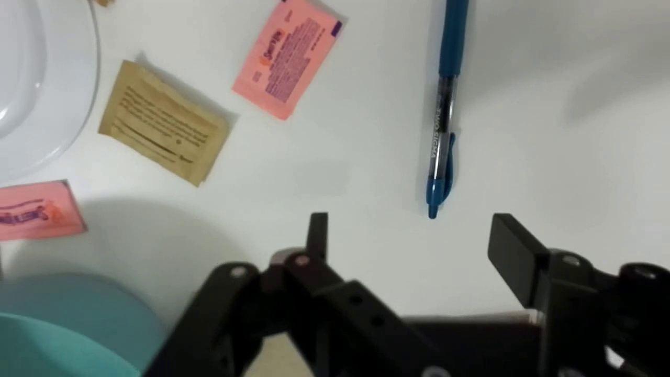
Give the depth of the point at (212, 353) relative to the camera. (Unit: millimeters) Roughly 83 mm from the viewpoint.
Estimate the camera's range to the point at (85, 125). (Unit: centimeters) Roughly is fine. The camera is 22 cm from the point at (85, 125).
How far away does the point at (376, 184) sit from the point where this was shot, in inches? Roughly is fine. 9 in from the camera.
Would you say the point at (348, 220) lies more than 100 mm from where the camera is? Yes
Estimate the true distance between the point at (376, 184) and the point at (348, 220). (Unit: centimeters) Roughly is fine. About 3 cm, straight-line.
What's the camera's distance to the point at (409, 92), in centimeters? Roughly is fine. 21 cm or so.
